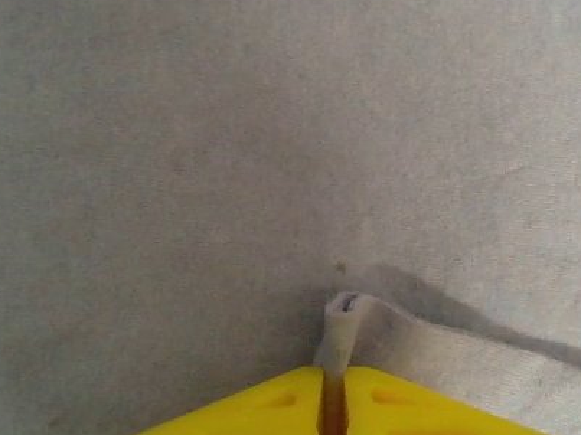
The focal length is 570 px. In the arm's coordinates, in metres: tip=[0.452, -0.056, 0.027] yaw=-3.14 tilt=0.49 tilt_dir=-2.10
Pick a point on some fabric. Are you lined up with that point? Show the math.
Fabric: pixel (195, 88)
Going straight down, the gripper lands at: (324, 381)
Offset right in the picture: about -0.021 m
Offset up in the picture: about 0.051 m
Picture right, in the arm's axes = (cos(yaw), sin(yaw)) = (cos(-3.14), sin(-3.14)) = (-1.000, -0.002)
Picture up, in the arm's axes = (-sin(yaw), cos(yaw)) = (0.002, -1.000)
Move = offset right * picture right + offset up * picture up = -0.021 * (-1.000, -0.002) + 0.051 * (0.002, -1.000) = (0.021, -0.051) m
Goal = tip + move = (0.452, -0.056) + (0.021, -0.051) = (0.473, -0.107) m
Distance to move = sqrt(0.021^2 + (-0.051)^2) = 0.055 m
Lined up (within 0.02 m)? 0.055 >= 0.02, so no
